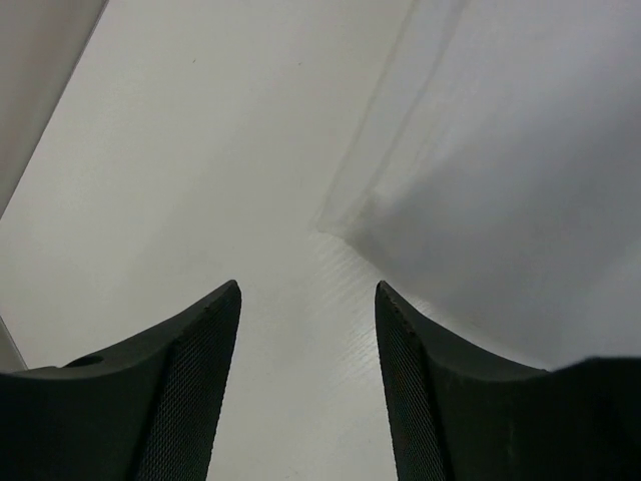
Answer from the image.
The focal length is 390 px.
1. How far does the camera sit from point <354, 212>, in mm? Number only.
225
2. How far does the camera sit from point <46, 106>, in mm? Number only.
352
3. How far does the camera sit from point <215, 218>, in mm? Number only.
271
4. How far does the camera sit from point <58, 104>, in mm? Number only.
345
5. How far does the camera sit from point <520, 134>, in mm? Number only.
185
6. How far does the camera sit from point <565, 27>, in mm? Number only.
174
